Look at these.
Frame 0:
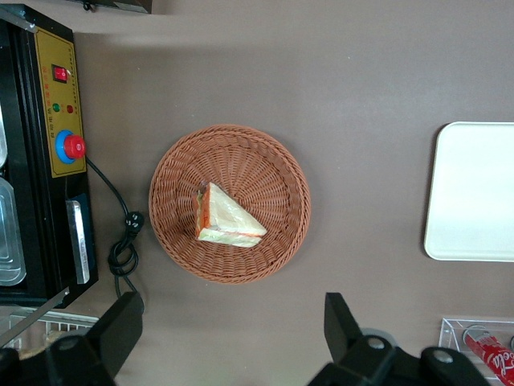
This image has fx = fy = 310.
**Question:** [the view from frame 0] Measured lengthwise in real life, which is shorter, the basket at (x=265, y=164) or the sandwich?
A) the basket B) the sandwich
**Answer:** B)

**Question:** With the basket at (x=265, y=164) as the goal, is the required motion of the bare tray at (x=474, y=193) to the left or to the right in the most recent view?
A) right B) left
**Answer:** B)

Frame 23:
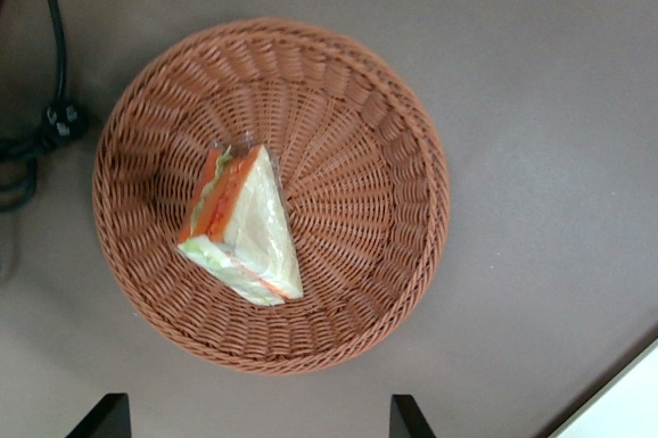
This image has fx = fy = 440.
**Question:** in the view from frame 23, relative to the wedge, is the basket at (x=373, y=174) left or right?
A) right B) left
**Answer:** A)

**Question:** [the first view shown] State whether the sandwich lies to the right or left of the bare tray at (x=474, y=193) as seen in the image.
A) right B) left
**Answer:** B)

